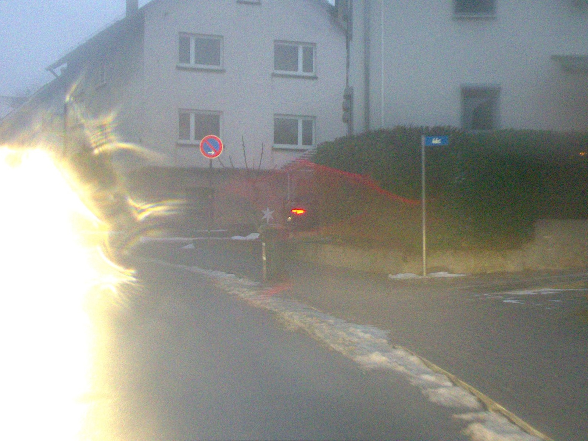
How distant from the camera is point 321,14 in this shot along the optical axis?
51.2 meters

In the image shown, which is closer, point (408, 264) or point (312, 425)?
point (312, 425)

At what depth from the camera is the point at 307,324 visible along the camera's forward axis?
14348mm

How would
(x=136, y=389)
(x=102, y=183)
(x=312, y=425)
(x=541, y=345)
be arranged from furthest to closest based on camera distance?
(x=102, y=183) > (x=541, y=345) > (x=136, y=389) > (x=312, y=425)

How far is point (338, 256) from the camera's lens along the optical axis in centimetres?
2499

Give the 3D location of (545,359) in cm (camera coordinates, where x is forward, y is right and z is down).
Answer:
(1087, 217, 119)

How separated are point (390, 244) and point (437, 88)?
527cm

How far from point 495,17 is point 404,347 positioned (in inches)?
599

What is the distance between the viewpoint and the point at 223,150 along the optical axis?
32325 mm

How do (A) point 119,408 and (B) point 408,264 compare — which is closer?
(A) point 119,408

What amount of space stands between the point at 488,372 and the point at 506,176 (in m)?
10.7

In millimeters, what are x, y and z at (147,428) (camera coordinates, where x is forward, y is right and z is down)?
(8450, -981, 1385)

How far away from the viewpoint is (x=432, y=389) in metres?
10.3

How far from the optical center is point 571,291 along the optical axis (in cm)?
1691

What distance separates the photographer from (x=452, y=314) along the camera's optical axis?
15.0 metres

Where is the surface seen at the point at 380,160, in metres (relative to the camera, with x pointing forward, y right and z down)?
(21.79, 1.49, -1.04)

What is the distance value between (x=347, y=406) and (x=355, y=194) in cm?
1427

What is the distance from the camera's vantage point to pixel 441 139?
68.4 ft

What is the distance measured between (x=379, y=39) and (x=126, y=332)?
1375 cm

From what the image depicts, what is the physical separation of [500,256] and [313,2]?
1242 inches

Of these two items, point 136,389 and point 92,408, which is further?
point 136,389

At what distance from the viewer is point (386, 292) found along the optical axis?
18471 millimetres

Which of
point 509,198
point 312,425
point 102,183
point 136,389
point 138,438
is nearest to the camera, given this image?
point 138,438
